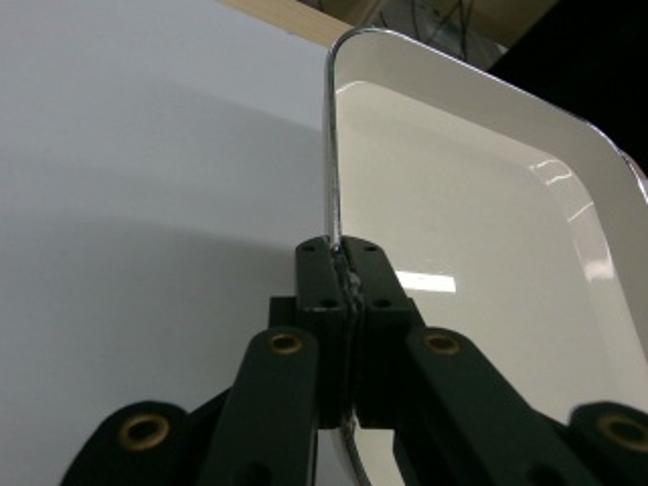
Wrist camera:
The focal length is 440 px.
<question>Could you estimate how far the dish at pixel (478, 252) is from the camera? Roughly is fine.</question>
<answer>7 inches.</answer>
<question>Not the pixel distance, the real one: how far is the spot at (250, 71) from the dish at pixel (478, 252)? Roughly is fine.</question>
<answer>~7 inches</answer>
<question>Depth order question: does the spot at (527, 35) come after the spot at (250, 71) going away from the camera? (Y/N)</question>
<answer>Y</answer>
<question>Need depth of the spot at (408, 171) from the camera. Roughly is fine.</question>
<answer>The camera is 7 inches from the spot at (408, 171).</answer>
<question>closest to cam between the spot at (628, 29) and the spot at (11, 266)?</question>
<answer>The spot at (11, 266) is nearer.</answer>
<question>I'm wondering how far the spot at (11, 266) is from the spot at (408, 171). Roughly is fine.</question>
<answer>6 inches or so.</answer>
